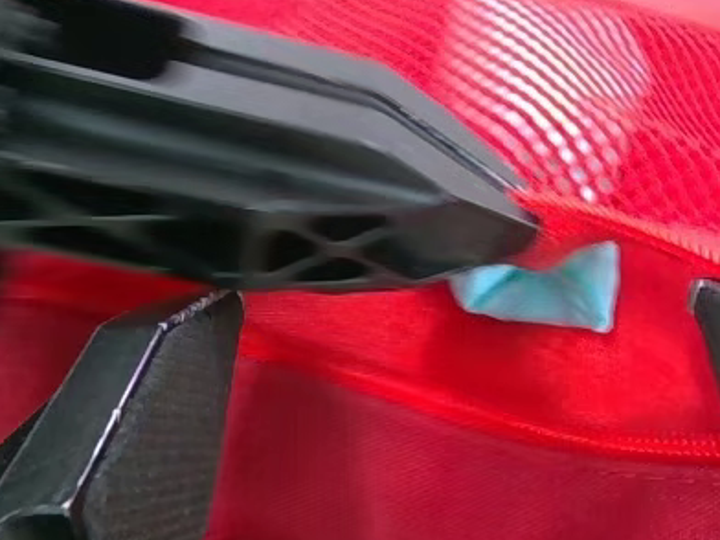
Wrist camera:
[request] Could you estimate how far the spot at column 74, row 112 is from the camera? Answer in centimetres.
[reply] 8.5 centimetres
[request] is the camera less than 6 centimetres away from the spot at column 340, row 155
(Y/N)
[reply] N
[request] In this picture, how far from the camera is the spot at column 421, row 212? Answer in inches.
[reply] 3.6 inches
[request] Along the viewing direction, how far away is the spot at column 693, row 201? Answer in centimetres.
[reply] 12.1 centimetres
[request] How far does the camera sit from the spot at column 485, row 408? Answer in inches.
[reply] 4.8 inches
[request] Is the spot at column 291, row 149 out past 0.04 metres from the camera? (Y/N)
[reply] Y
